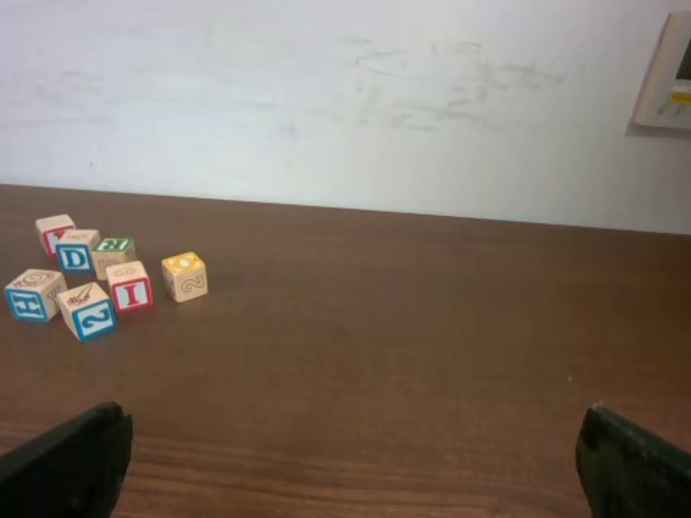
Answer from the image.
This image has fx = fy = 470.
Q1. What distance is the surface at (546, 108) from the camera at (millimetres)? Leave out the unit.
A1. 557

Q2. Can you tell if the surface at (549, 317) is more than 840 millimetres away from the camera?
A2. Nope.

Q3. Which of these two is further from the camera: the surface at (179, 374), the surface at (540, 455)?
A3. surface at (179, 374)

Q4. Give me the range from the camera to the surface at (321, 225). Use millimetres. Leave out the unit.
A4. 578

